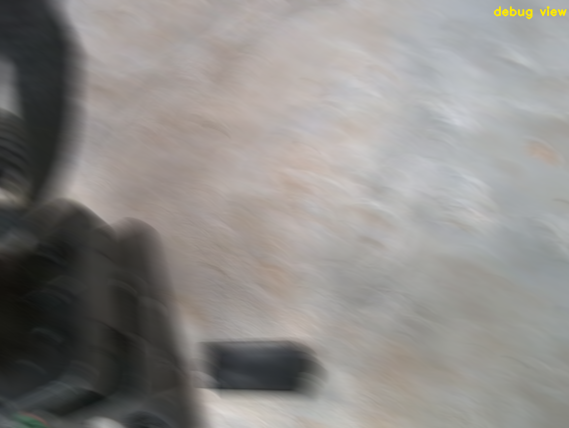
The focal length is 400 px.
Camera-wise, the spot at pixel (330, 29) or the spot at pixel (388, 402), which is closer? spot at pixel (388, 402)
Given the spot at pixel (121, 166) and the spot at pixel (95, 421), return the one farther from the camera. spot at pixel (121, 166)
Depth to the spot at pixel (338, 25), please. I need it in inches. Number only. 11.0
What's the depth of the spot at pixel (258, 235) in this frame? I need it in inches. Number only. 9.3
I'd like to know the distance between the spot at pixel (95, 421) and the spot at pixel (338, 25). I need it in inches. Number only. 10.0
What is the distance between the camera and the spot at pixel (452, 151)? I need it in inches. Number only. 9.3
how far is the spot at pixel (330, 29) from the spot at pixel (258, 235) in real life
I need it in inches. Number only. 5.2
